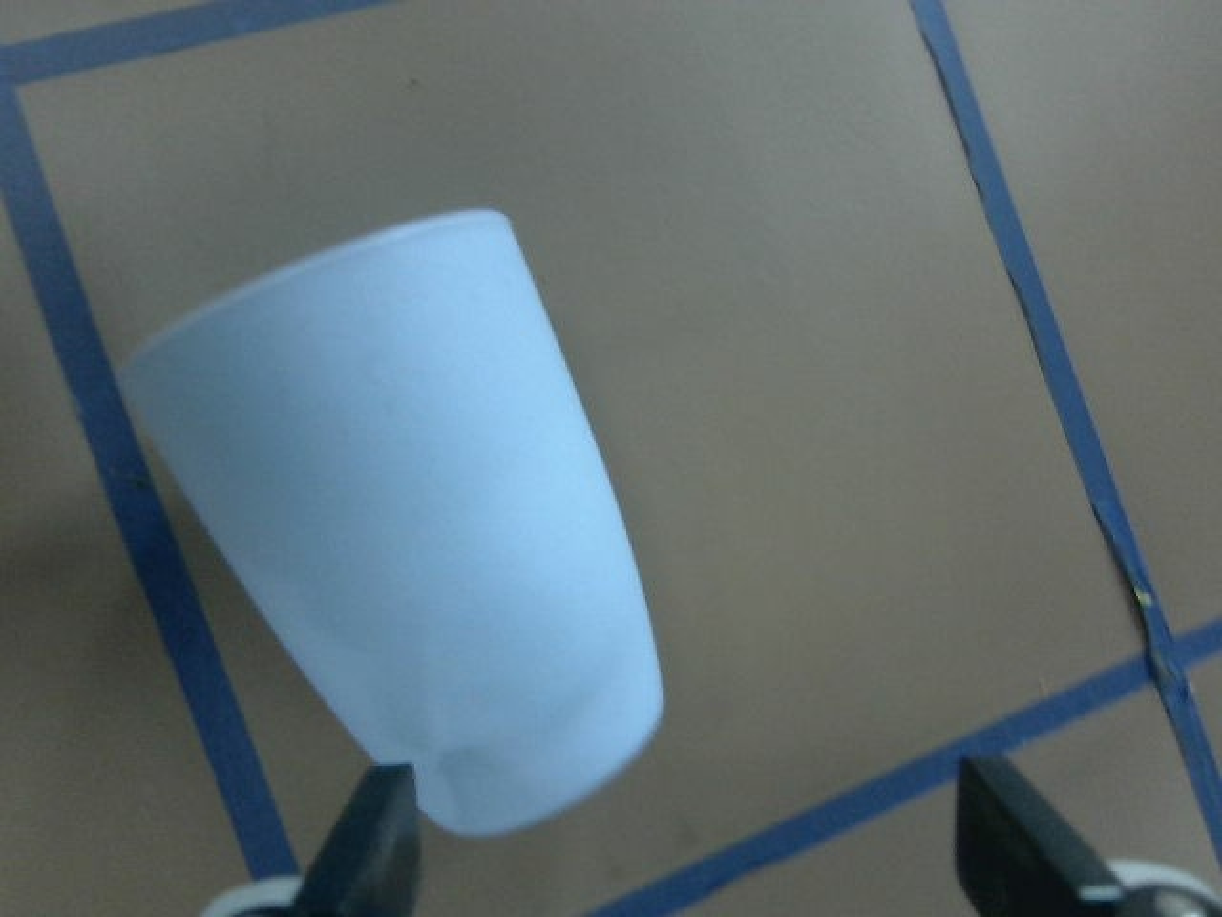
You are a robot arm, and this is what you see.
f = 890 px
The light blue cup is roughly 3 inches across.
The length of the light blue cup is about 5 inches.
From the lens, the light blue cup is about 6 inches away.
